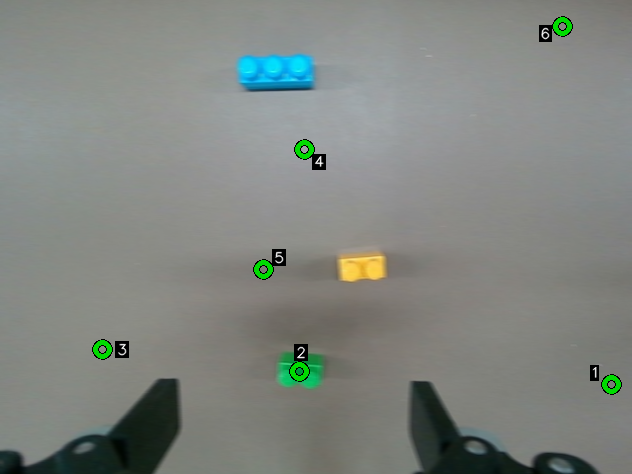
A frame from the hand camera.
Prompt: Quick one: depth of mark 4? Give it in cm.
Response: It's about 56.0 centimeters away.

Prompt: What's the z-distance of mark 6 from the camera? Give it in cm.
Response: 52.7 centimeters or so.

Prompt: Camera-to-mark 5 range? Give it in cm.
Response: 58.7 centimeters or so.

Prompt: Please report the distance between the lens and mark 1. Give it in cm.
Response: Roughly 60.2 centimeters from the viewpoint.

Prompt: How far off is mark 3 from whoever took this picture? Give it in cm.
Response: I'd say 61.3 centimeters.

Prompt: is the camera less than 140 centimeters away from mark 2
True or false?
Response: true

